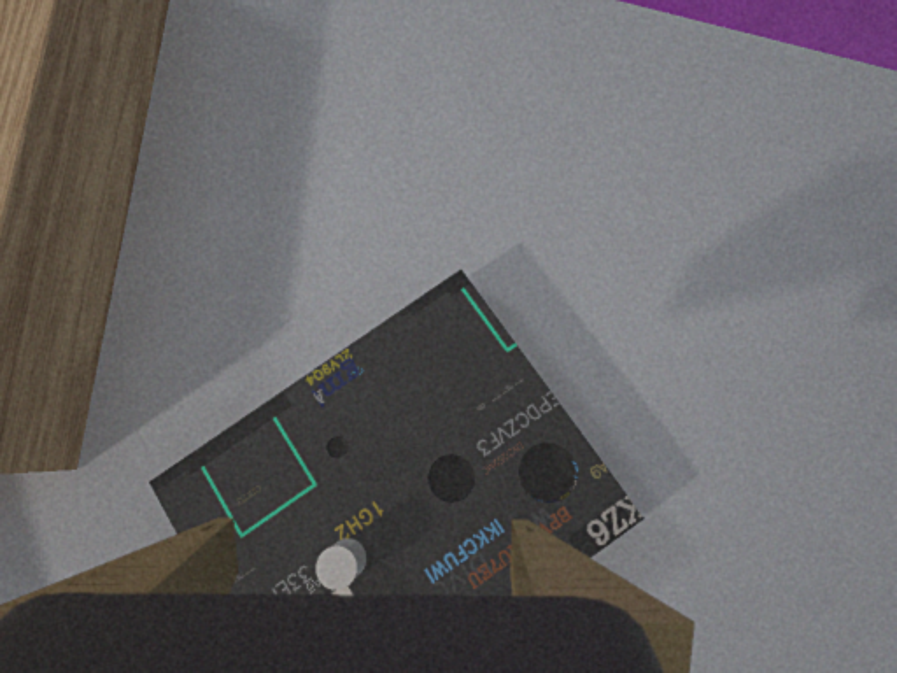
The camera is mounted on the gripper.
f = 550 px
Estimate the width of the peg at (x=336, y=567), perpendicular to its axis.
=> 14 mm
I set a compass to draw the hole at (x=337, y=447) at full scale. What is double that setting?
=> 8 mm
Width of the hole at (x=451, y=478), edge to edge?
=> 17 mm
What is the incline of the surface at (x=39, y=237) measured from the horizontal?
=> 90°
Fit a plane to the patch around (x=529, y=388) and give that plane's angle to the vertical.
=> 90°
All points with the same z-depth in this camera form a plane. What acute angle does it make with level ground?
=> 12°
